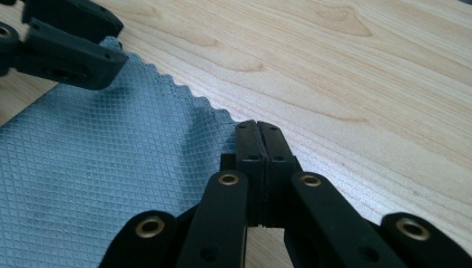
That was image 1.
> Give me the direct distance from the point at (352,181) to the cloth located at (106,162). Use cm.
about 11.6 cm
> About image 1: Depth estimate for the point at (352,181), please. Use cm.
about 12.1 cm
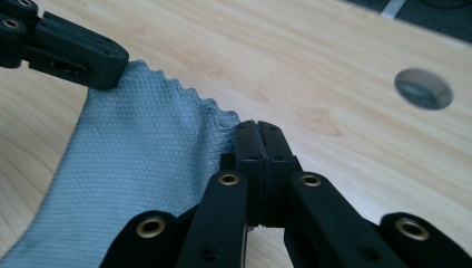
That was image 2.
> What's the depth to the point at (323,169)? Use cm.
about 18.7 cm
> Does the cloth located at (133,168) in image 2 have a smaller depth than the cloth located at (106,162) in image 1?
no
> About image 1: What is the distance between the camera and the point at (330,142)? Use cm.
about 12.9 cm
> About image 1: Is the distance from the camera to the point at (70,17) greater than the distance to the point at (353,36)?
no
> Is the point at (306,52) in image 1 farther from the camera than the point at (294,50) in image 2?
no
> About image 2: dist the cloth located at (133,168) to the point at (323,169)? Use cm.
about 13.6 cm
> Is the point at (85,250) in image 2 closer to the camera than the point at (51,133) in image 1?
no
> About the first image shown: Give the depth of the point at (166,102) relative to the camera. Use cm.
about 11.7 cm
